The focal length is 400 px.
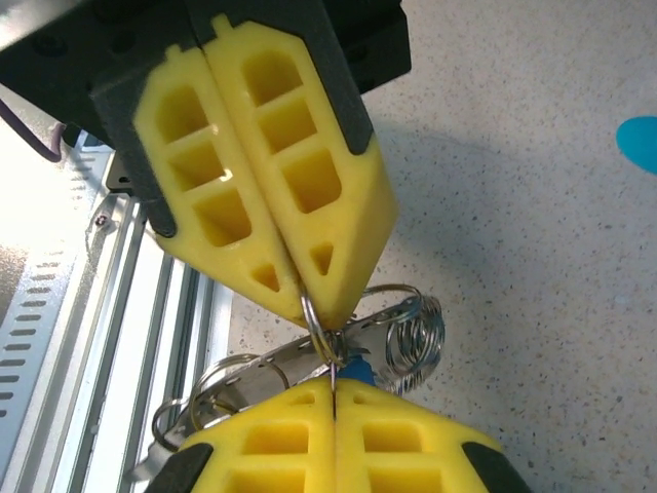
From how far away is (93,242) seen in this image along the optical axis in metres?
0.321

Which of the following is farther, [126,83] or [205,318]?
[205,318]

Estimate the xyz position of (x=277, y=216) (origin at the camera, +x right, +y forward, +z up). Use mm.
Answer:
(-11, 81, 7)

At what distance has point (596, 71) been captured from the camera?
41.5cm

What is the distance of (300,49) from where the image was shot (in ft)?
0.257

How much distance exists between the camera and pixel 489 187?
1.119ft

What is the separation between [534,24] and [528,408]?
43.3cm

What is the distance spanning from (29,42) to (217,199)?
5.7 cm

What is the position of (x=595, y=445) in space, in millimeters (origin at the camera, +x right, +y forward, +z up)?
(160, 240, -117)

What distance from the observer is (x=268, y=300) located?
0.268ft

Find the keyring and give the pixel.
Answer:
(313,317)

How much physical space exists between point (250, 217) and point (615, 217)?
0.346m

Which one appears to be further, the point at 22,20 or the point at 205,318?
the point at 205,318

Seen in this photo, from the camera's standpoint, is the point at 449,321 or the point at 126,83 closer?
the point at 126,83

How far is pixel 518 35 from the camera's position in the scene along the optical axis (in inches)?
17.72

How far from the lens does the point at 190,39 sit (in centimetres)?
8.3

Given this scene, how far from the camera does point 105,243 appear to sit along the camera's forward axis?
320mm

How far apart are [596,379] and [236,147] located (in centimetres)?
28.3
